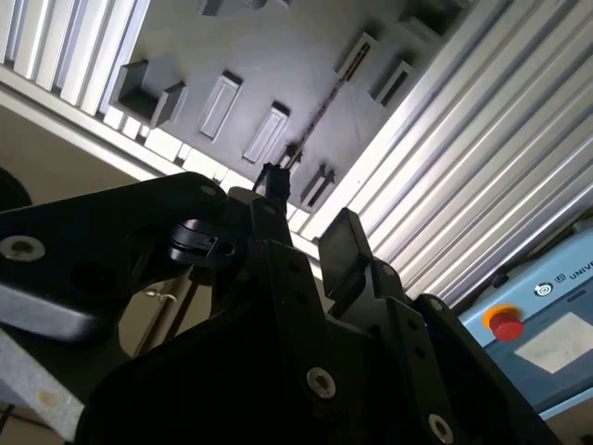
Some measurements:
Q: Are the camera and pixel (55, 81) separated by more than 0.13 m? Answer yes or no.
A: Yes
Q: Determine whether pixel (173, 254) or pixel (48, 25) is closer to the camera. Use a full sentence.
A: Between pixel (173, 254) and pixel (48, 25), the one more in the foreground is pixel (173, 254).
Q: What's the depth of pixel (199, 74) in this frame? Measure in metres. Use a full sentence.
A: The z-distance from the camera to pixel (199, 74) is 0.300 m.
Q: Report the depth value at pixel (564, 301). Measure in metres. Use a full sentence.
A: The distance from the camera to pixel (564, 301) comes out to 0.364 m.
